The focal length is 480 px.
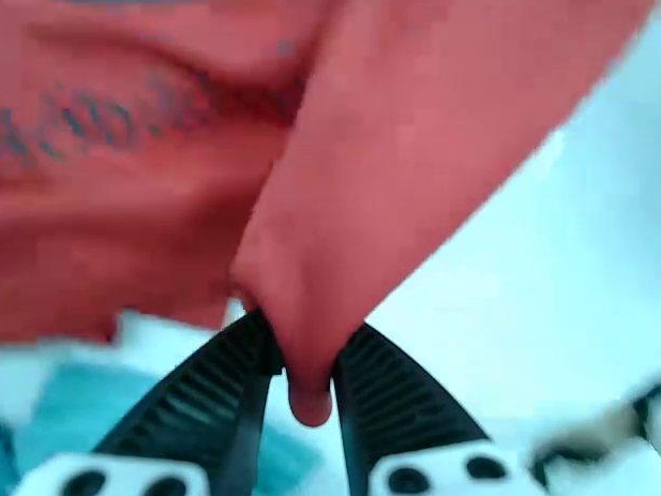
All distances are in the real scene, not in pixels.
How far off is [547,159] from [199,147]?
0.385ft

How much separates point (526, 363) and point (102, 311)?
168mm

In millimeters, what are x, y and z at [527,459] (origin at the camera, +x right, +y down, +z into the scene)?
(92, 99, 228)

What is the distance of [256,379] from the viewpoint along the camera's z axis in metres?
0.102

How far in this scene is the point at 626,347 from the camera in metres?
0.201

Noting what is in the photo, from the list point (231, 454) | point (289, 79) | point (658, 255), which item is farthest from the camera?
point (658, 255)

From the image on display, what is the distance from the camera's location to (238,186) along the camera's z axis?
0.527 feet

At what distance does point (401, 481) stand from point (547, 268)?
0.132 m

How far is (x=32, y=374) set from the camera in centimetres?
18.5

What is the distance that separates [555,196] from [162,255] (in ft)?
0.459

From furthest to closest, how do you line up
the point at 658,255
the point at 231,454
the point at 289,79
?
the point at 658,255
the point at 289,79
the point at 231,454

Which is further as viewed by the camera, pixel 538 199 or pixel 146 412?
pixel 538 199

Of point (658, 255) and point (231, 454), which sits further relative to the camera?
point (658, 255)

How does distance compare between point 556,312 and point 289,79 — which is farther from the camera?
point 556,312

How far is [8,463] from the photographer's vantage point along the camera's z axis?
179 mm

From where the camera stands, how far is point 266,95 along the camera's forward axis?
15.4cm

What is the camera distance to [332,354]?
12.0 centimetres

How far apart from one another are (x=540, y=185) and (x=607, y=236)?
0.035 meters

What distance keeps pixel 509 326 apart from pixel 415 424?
0.120 meters

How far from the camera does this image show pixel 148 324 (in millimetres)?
180

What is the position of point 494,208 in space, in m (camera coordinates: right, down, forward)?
(0.058, -0.014, 0.172)

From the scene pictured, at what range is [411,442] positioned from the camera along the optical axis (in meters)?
0.083

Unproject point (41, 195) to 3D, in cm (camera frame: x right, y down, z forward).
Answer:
(-9.2, -1.7, 15.4)
